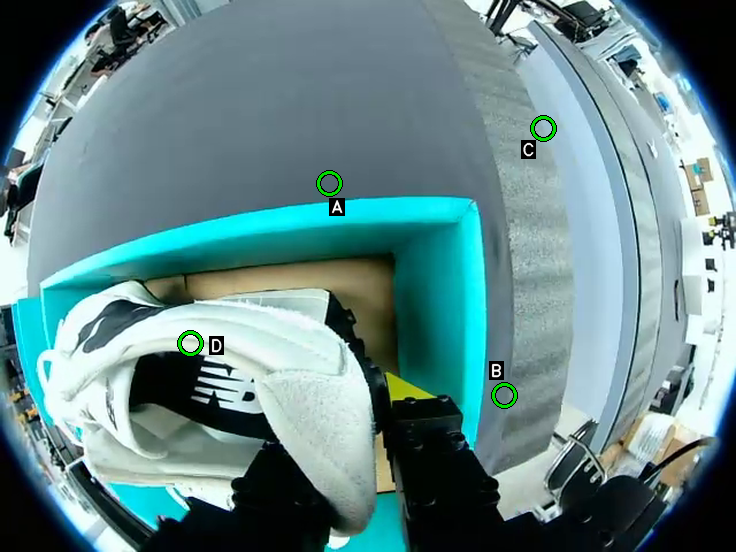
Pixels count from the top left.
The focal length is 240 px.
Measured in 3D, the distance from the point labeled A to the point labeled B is 12 inches.
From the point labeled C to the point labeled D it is 17 inches.
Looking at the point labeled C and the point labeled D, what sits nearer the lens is the point labeled D.
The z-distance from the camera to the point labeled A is 8 inches.
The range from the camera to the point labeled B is 9 inches.
